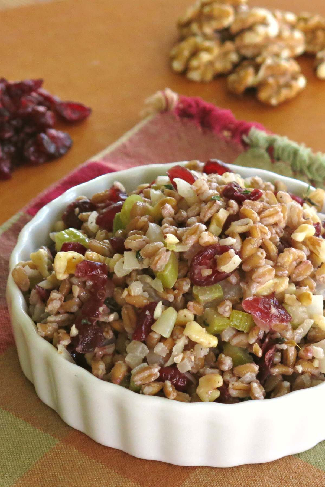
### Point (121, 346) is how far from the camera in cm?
About 23.8 cm

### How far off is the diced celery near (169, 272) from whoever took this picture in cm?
About 23.5 cm

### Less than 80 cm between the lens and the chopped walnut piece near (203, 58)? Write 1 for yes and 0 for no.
1

